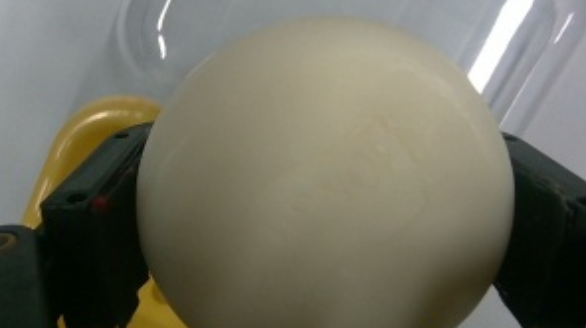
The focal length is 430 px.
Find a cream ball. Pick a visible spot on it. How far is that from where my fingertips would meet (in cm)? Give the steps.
Where the fingertips would meet: at (306, 167), depth ~ 11.4 cm
Cream ball: at (325, 184), depth ~ 6.7 cm
Ahead = object depth - fingertip depth = 6.7 - 11.4 = -4.7 cm
Right of the fingertips ~ -0.1 cm
Down from the fingertips ~ 0.0 cm
Distance = sqrt(ahead**2 + right**2 + down**2) = sqrt((-4.7)**2 + (-0.1)**2 + 0.0**2) = 4.7 cm
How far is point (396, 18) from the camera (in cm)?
14.6
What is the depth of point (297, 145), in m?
0.066
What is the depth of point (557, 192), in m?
0.069
